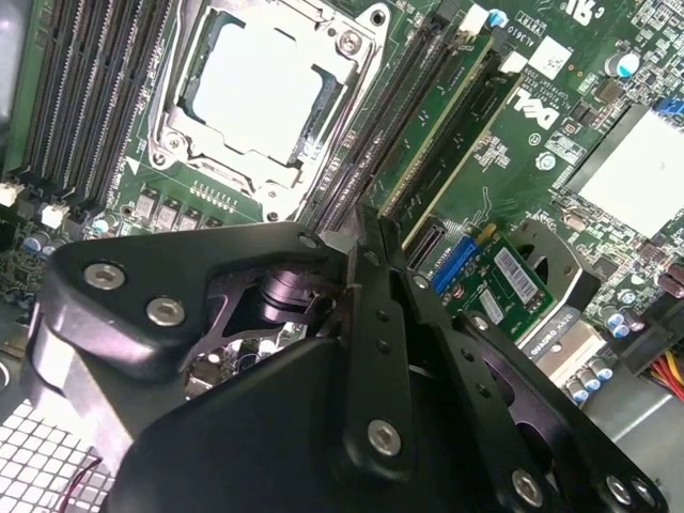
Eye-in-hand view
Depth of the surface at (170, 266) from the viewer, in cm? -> Roughly 8 centimeters.
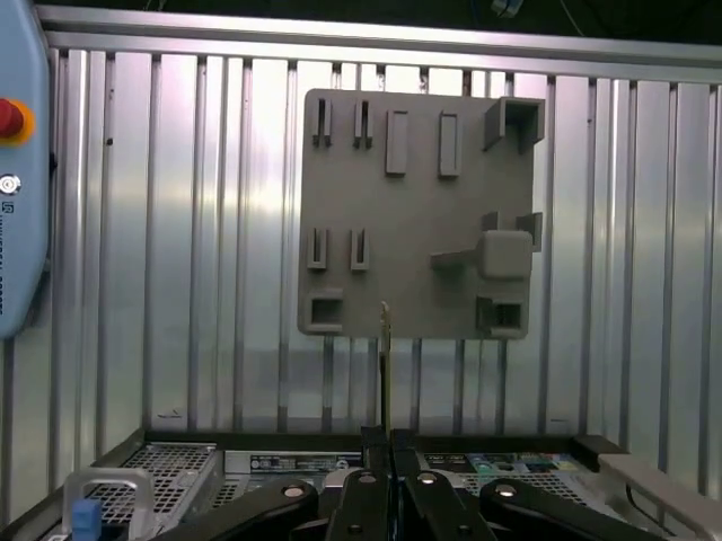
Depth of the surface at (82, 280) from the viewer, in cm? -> Roughly 39 centimeters.
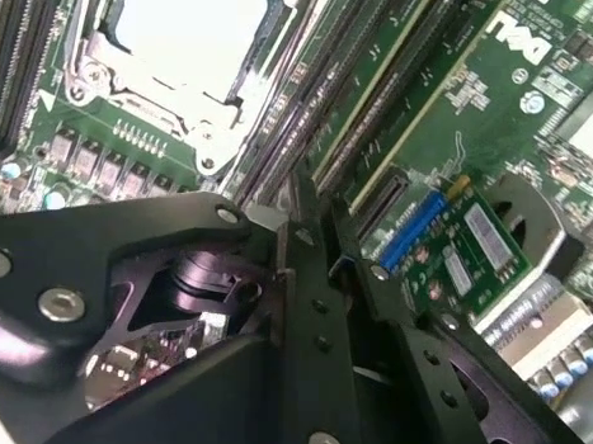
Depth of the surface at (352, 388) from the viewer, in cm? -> Roughly 8 centimeters.
